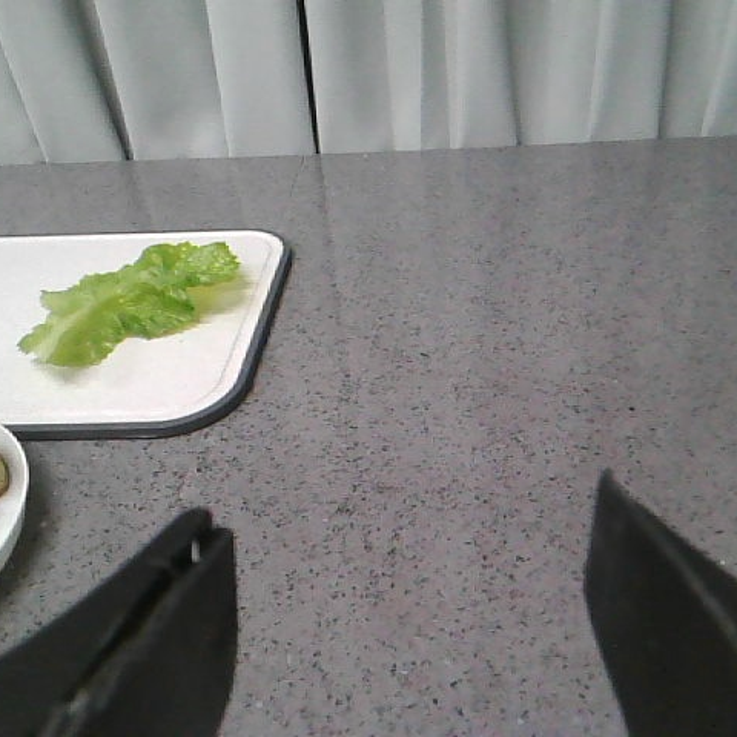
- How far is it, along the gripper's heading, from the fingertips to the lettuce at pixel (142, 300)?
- 38.0 centimetres
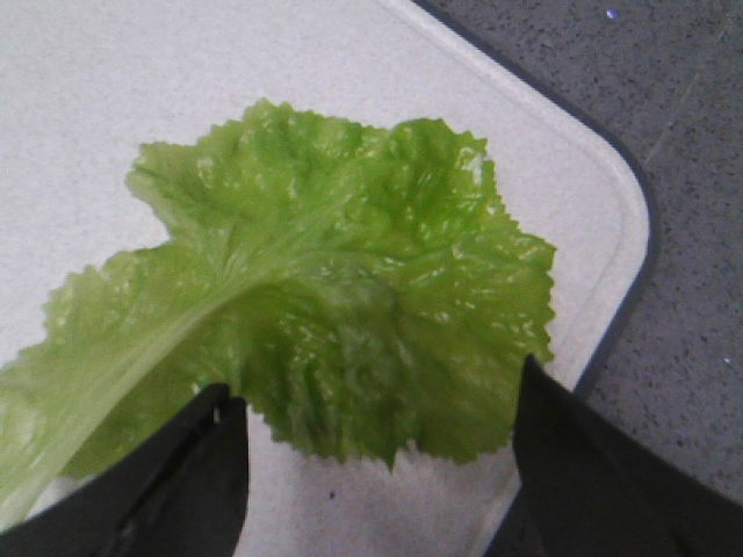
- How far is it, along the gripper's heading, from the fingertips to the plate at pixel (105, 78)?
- 10.1 centimetres
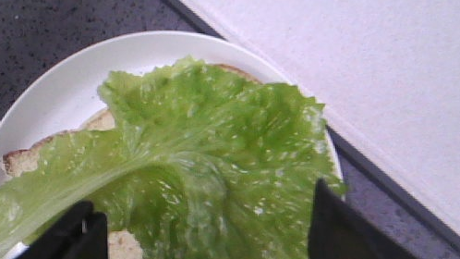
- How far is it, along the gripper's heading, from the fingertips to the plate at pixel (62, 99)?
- 14.4 centimetres
